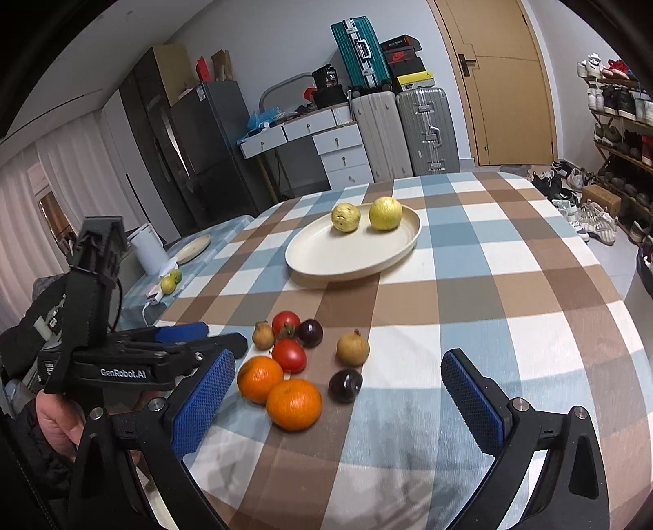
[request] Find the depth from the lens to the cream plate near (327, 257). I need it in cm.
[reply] Close to 36.0 cm.
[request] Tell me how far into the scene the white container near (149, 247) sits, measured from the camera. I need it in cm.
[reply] It's 91.0 cm away.
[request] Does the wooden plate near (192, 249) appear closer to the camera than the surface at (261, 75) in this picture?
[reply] Yes.
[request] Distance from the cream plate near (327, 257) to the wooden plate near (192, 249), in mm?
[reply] That's roughly 807 mm.
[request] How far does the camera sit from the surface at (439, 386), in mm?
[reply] Somewhere near 167 mm.
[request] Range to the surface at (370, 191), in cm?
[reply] 55.8 cm, roughly.
